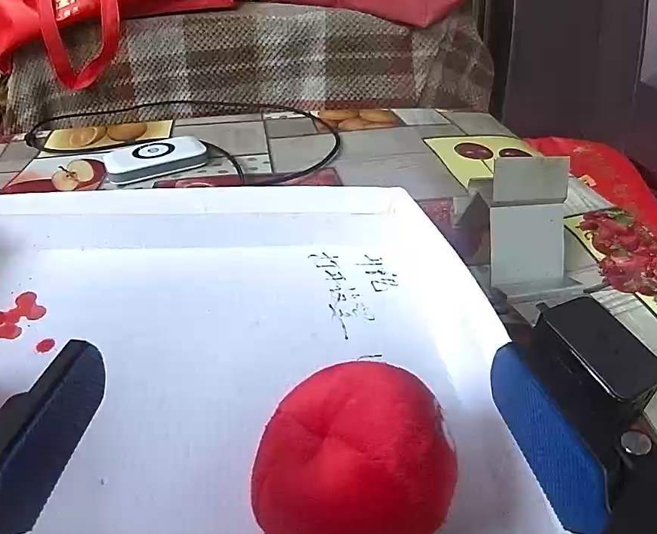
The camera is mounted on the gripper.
Query: Give an estimate of the distance between the spot at (486, 101) and the spot at (545, 22).
(1) 6.2 inches
(2) 11.0 inches
Result: 1
Query: Where along the depth axis is the spot at (171, 434), counting from the camera?
(1) 4.2 inches
(2) 10.9 inches
(3) 6.8 inches
Result: 3
Query: What's the length of the vector from the spot at (472, 141) to the spot at (171, 434)?
(1) 29.4 inches
(2) 15.9 inches
Result: 2
Query: Find the depth of the spot at (472, 141).
(1) 17.8 inches
(2) 32.3 inches
Result: 1
Query: Could you work out the distance between the spot at (409, 68) and the spot at (171, 506)?
(1) 44.7 inches
(2) 22.6 inches
(3) 175.4 inches
(4) 88.6 inches
Result: 2
Query: Check whether the spot at (486, 101) lies at a greater depth than the spot at (171, 506).
(1) Yes
(2) No
Result: 1
Query: Taking 15 inches as the threshold, is the spot at (281, 385) beyond it from the camera?
(1) No
(2) Yes
Result: 1
Query: What's the camera depth reading for the spot at (409, 68)?
(1) 12.9 inches
(2) 7.4 inches
(3) 4.2 inches
(4) 22.4 inches
Result: 4
